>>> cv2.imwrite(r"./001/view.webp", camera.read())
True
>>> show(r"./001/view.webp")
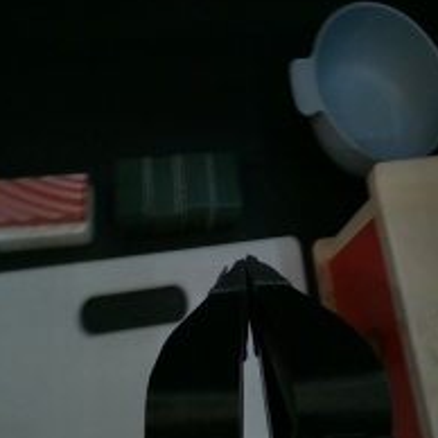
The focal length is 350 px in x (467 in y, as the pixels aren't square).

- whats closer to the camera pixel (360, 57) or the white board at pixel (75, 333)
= white board at pixel (75, 333)
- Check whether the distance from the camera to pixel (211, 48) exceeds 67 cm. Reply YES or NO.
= NO
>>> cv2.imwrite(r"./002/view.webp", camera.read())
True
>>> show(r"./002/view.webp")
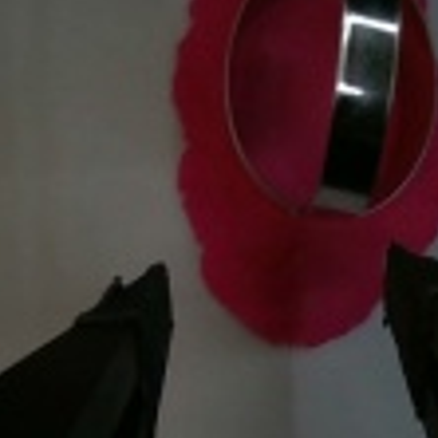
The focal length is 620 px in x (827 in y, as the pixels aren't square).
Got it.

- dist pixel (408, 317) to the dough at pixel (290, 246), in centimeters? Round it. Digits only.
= 8
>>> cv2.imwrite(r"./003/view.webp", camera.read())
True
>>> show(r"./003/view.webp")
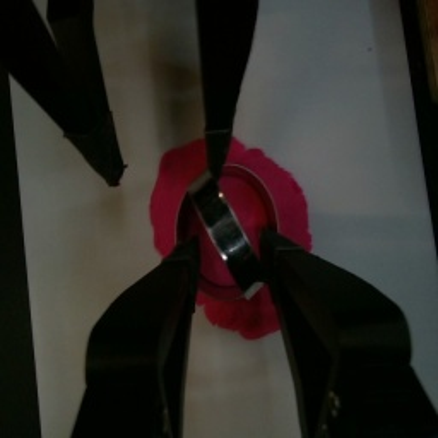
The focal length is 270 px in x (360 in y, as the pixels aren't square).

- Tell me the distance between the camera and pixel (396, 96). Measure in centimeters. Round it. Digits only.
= 16
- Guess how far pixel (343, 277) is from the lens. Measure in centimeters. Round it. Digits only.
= 9
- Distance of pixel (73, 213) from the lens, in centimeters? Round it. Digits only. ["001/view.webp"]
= 26
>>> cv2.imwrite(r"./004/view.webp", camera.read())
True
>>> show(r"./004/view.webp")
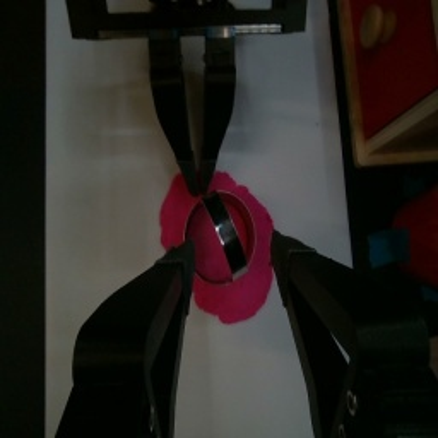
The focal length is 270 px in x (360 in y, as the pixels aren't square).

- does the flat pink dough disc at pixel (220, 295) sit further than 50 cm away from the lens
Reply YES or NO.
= NO
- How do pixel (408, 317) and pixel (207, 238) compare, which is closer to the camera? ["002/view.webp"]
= pixel (408, 317)
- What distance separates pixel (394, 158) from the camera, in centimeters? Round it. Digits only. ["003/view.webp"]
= 17
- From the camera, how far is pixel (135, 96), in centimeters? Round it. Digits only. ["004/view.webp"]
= 25
